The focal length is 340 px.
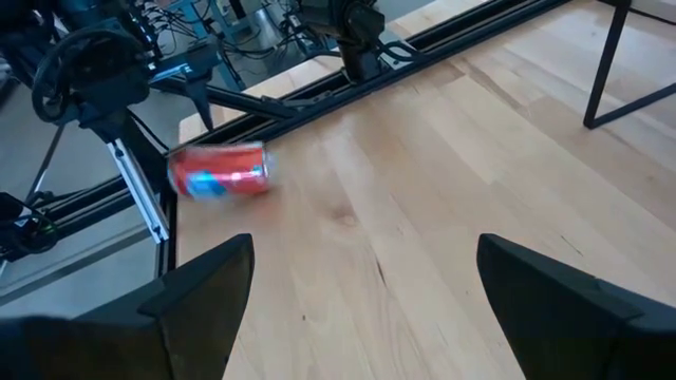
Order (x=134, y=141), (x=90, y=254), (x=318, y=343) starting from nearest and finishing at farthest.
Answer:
(x=318, y=343) < (x=134, y=141) < (x=90, y=254)

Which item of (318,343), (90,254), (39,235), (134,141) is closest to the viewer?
(318,343)

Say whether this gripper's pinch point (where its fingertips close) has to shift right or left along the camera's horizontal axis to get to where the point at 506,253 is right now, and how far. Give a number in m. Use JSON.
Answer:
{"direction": "right", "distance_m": 0.034}

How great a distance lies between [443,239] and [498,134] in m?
0.157

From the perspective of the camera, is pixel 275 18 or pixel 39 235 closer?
pixel 39 235

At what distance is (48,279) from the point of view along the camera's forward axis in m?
1.500

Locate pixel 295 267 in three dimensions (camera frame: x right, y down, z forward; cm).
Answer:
(-4.6, 8.3, 37.5)

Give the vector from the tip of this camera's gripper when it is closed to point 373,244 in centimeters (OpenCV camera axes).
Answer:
(2.7, 3.8, 25.5)

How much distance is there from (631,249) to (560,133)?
0.149 m

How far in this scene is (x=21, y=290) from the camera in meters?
1.499

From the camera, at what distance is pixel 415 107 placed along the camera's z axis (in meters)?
0.484

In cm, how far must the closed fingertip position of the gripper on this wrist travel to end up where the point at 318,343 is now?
24.0

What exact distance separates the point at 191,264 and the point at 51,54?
1.127ft

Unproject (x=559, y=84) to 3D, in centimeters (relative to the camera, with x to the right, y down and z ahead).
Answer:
(27.8, -13.3, 42.9)

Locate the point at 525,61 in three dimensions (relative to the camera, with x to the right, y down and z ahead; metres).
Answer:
(0.261, -0.180, 0.476)

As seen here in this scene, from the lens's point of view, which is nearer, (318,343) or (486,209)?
(318,343)

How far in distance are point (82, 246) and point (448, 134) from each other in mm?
1768

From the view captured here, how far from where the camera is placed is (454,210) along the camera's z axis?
0.359 meters

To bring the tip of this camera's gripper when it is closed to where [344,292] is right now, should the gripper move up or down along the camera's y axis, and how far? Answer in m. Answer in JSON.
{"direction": "down", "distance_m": 0.082}

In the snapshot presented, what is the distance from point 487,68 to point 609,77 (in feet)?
0.473

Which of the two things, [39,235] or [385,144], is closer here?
[385,144]

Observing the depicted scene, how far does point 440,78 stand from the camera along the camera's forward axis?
19.96 inches

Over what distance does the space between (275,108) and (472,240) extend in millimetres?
327

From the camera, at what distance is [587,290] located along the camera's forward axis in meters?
0.069

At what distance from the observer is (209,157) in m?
0.425

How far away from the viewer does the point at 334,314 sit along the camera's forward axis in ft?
1.076

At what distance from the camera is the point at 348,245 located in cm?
37.2
